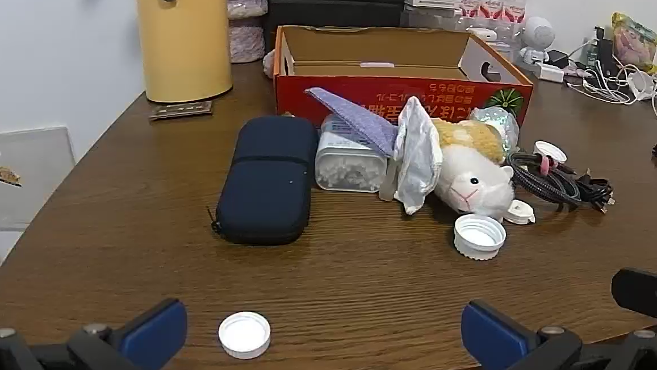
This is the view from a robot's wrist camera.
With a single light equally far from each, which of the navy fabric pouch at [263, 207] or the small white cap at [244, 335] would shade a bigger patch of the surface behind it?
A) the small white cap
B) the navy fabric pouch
B) the navy fabric pouch
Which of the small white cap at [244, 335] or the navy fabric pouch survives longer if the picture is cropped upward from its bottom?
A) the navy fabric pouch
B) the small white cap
A) the navy fabric pouch
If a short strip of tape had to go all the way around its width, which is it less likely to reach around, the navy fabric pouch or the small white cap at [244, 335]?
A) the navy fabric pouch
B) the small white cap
A) the navy fabric pouch
